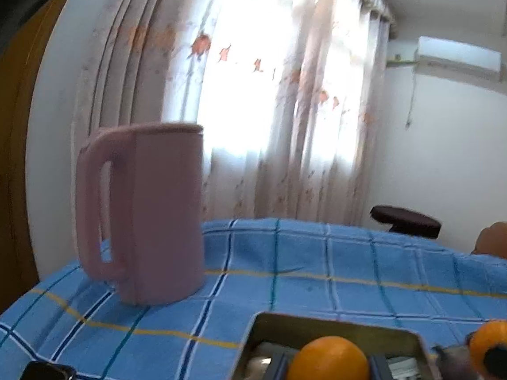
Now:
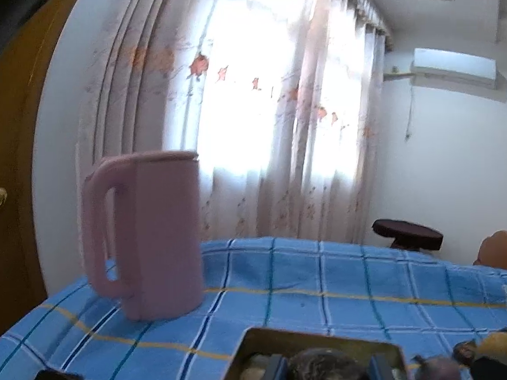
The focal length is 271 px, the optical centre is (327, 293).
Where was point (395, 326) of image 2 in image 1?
[405, 313]
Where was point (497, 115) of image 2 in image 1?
[499, 107]
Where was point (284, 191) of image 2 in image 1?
[283, 174]
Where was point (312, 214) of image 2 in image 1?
[310, 198]
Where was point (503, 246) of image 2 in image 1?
[502, 237]
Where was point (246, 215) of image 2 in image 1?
[244, 197]
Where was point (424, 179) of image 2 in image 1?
[424, 167]
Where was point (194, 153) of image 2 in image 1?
[199, 127]
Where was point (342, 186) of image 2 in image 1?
[341, 171]
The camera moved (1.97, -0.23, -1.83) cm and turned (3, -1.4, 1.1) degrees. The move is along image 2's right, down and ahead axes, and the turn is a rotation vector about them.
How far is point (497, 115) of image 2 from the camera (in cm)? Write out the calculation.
Match in image 1: (499, 107)
Lens distortion: too large to triangulate
Depth ≈ 174.4 cm
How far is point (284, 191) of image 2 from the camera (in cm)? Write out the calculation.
Match in image 1: (283, 174)
Lens distortion: too large to triangulate
Depth ≈ 136.3 cm
